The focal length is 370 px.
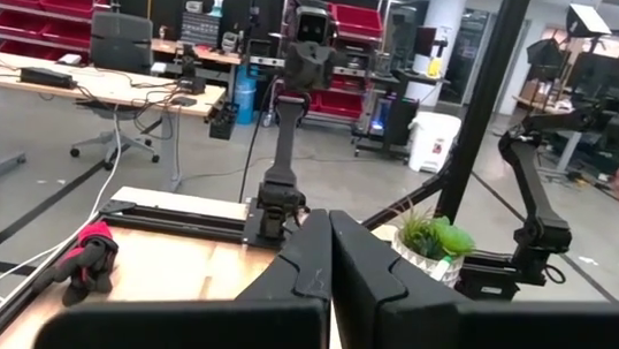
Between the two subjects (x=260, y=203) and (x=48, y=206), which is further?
(x=48, y=206)

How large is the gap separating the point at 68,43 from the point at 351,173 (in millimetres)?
3666

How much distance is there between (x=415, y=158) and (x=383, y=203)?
3.674 feet

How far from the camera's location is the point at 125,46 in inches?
118.66

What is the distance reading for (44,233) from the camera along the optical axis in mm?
2056

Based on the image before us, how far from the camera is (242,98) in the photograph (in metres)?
4.559

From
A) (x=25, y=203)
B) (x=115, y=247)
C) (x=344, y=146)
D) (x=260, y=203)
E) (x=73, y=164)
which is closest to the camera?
(x=115, y=247)

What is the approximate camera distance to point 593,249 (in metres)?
3.101

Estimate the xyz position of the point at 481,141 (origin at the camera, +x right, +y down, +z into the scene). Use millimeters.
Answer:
(335, -65, 735)

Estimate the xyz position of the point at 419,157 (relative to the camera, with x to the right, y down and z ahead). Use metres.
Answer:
(1.184, -0.188, 4.066)

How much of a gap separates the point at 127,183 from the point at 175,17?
9.151ft

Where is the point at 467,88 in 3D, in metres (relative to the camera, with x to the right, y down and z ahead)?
(2.124, -1.161, 5.044)

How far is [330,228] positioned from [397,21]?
5047mm

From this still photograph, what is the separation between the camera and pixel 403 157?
434.3cm

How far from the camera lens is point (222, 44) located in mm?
4593

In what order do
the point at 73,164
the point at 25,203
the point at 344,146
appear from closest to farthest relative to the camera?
1. the point at 25,203
2. the point at 73,164
3. the point at 344,146

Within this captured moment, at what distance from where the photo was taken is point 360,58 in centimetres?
439.9

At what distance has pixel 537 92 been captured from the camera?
5023 millimetres

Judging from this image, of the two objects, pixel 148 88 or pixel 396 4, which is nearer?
pixel 148 88

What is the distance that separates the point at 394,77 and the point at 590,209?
2.457 meters

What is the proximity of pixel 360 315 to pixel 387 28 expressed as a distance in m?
4.990

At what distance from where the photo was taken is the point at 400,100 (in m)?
4.212

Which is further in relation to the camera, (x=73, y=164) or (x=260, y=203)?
(x=73, y=164)
